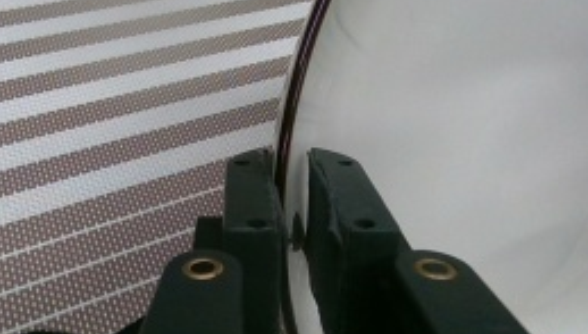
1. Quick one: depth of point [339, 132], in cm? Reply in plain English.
From where the picture was taken, point [339, 132] is about 11.7 cm away.
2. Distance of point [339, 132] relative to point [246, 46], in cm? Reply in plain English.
As the crow flies, point [246, 46] to point [339, 132] is 13.2 cm.
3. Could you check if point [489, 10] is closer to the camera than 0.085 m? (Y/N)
N.
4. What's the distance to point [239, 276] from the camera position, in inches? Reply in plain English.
Point [239, 276] is at a depth of 2.8 in.
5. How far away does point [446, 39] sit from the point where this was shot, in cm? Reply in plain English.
The estimated depth of point [446, 39] from the camera is 12.4 cm.
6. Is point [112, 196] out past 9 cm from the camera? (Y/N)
Y.
